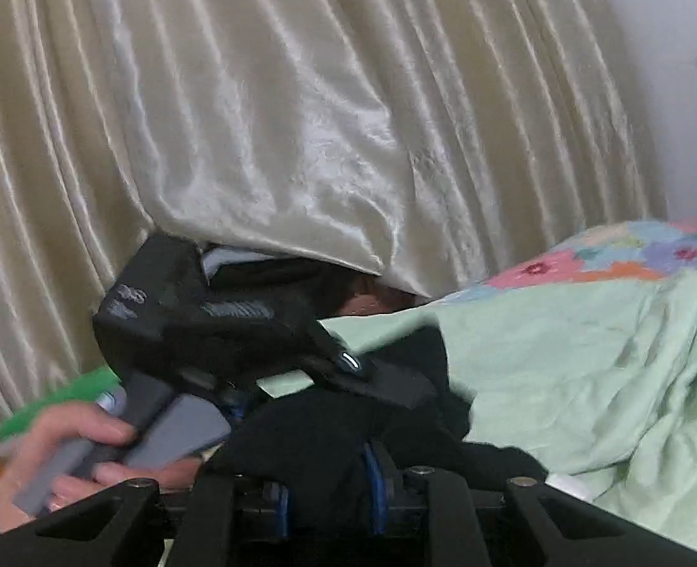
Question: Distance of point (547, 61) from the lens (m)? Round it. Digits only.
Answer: 1.08

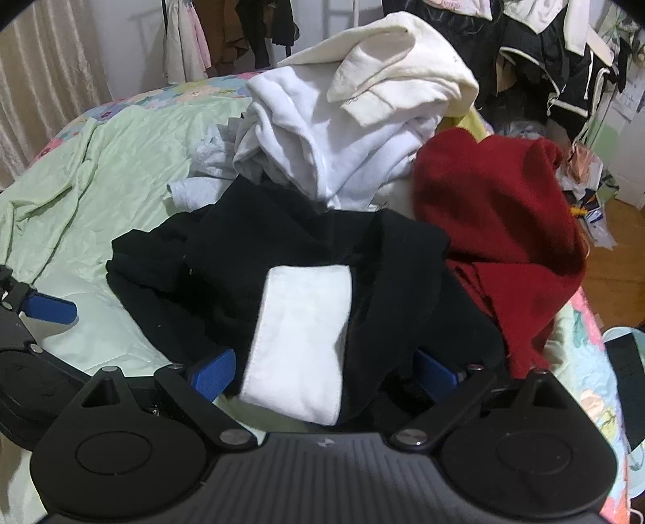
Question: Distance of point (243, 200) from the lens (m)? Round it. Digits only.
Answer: 0.23

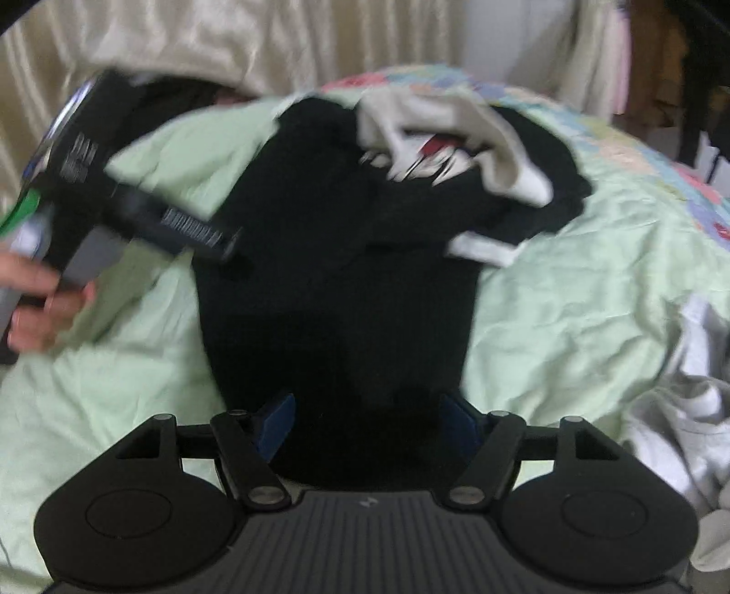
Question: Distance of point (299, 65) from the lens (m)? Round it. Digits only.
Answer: 0.80

